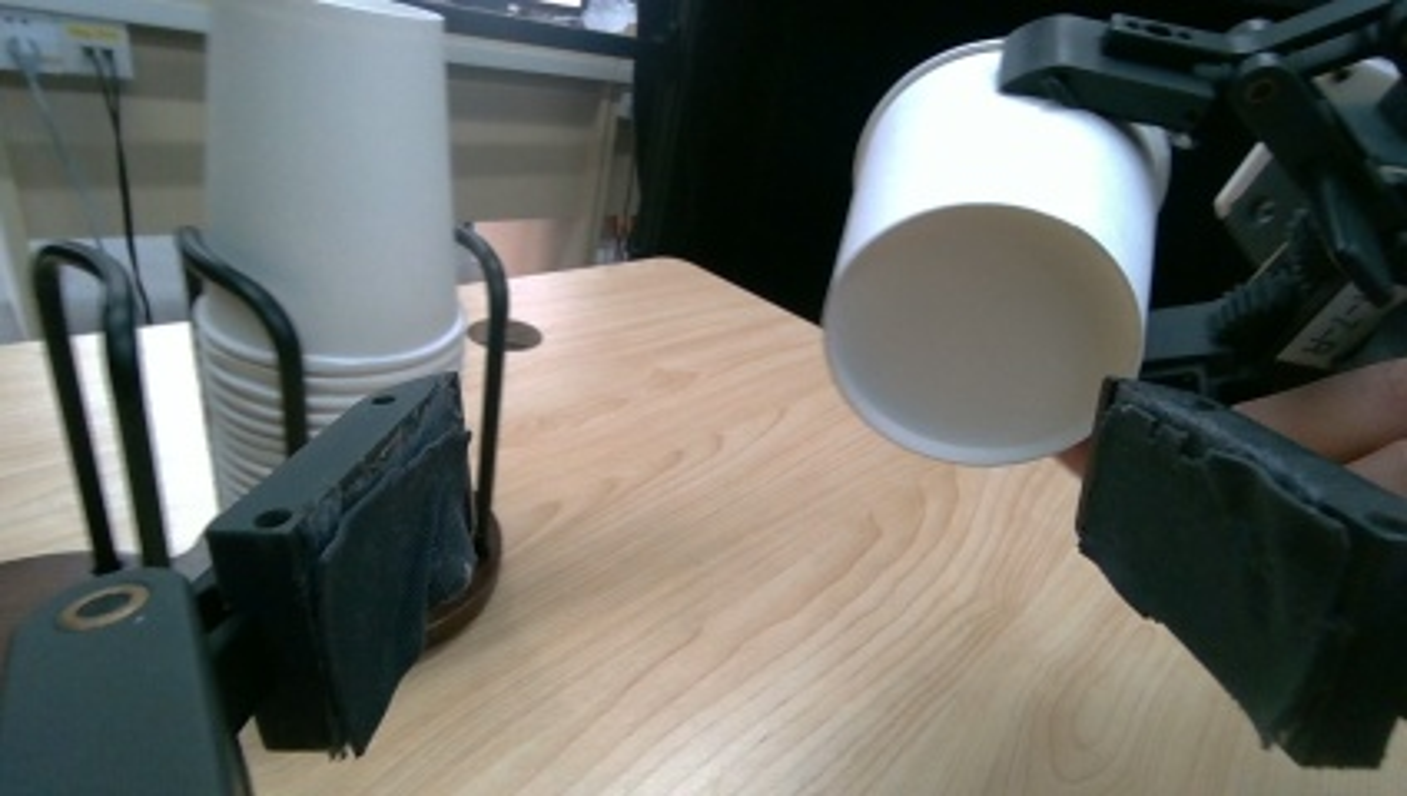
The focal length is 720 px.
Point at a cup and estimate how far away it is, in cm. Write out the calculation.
Position in the image: (997, 283)
Edges: (956, 463), (1030, 102)
Span in the image = √((1030 − 956)² + (463 − 102)²) = 369 px
Physical span ≈ 7.9 cm
Depth = focal length × physical span ÷ span in the image = 720 × 7.9 ÷ 369 = 15.4 cm
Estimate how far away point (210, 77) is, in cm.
17.6
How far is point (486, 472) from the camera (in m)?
0.262
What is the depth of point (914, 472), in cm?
42.7
